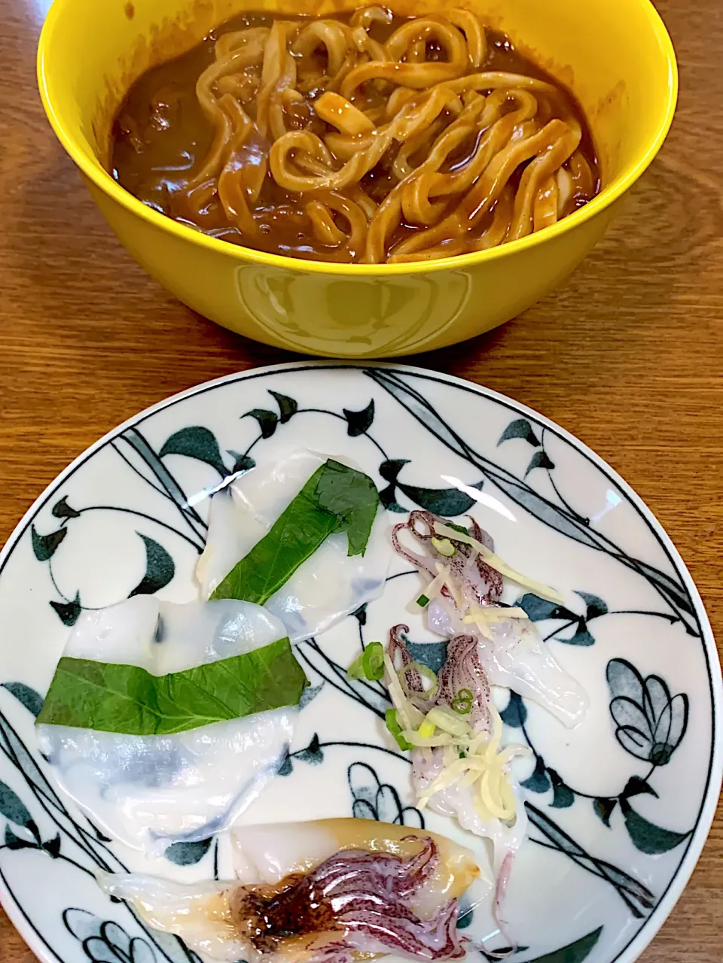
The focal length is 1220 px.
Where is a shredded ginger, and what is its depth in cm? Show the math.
Position in the image: (498, 563)
Endpoints: (434, 523), (561, 603)
Span in pixels = sqrt((561 - 434)**2 + (603 - 523)**2) = 150 px
Physical span ~ 4.4 cm
Depth = focal length * physical span / span in pixels = 1220 * 4.4 / 150 = 35.8 cm
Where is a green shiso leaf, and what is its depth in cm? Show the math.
Position in the image: (172, 692)
Endpoints: (44, 706), (307, 681)
Span in pixels = sqrt((307 - 44)**2 + (706 - 681)**2) = 264 px
Physical span ~ 7.3 cm
Depth = focal length * physical span / span in pixels = 1220 * 7.3 / 264 = 33.7 cm
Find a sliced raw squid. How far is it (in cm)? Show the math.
Position in the image: (169, 760)
Endpoints: (138, 848), (198, 603)
Span in pixels = sqrt((198 - 138)**2 + (848 - 603)**2) = 252 px
Physical span ~ 6.9 cm
Depth = focal length * physical span / span in pixels = 1220 * 6.9 / 252 = 33.4 cm
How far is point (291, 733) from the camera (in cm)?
33.6
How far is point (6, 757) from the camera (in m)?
0.319
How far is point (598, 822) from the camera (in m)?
0.322
